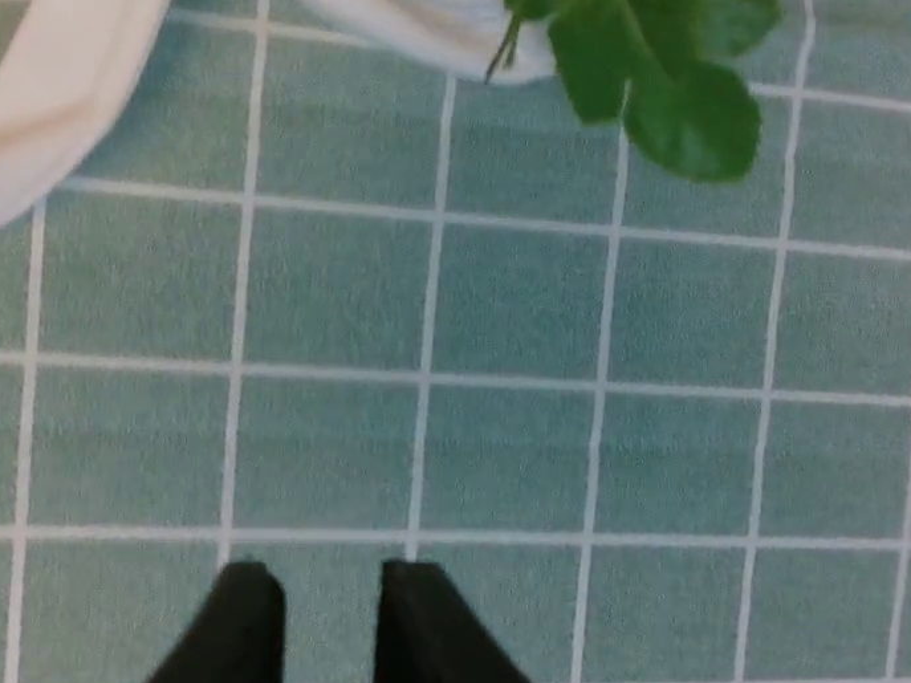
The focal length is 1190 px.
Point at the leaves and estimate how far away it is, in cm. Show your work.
Location: (639, 21)
Edges: (509, 23), (776, 23)
Apparent size = 776 - 509 = 267 px
Physical size ≈ 4.9 cm
Depth = focal length * physical size / apparent size = 1190 * 4.9 / 267 = 21.8 cm
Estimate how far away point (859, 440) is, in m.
0.325
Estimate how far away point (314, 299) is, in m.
0.284
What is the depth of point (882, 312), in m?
0.323
